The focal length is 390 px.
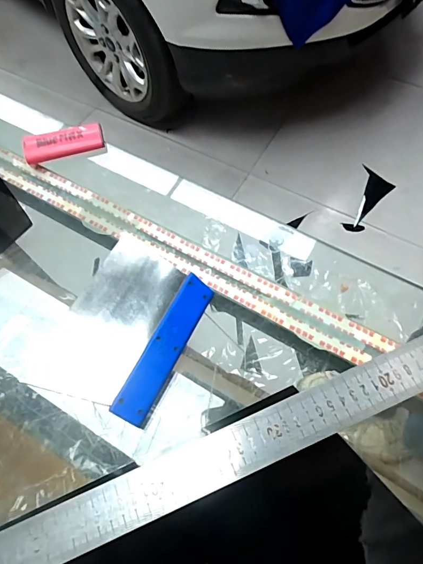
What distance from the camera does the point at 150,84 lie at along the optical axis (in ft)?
4.71

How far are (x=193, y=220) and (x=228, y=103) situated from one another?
1.516 ft

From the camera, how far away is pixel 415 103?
5.677 ft

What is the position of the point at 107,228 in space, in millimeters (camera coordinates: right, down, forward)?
(-111, -58, 412)

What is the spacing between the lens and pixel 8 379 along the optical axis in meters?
0.72

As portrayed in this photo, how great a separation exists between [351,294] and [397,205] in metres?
0.43

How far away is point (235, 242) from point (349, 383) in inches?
46.20

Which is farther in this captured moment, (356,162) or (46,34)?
(46,34)

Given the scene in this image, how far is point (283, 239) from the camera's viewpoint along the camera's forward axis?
1422 millimetres

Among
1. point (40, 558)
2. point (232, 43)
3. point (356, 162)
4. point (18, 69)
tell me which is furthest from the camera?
point (18, 69)

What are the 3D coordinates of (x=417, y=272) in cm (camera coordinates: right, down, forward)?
(69.1, -3.1, 129.4)

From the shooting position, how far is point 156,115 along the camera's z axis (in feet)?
5.10

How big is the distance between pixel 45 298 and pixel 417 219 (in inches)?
51.77

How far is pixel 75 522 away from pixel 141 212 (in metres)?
1.21

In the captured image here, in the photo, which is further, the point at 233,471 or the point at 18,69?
the point at 18,69

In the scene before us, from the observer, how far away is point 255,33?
1177 mm

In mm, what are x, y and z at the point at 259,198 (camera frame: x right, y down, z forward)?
(189, -326, 1512)

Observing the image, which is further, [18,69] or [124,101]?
[18,69]

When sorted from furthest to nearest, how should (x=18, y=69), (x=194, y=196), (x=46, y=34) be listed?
1. (x=46, y=34)
2. (x=18, y=69)
3. (x=194, y=196)

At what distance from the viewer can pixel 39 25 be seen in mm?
2233

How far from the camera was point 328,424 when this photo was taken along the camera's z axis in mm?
304

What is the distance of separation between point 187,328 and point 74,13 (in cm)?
163.7

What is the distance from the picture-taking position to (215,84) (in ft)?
4.30
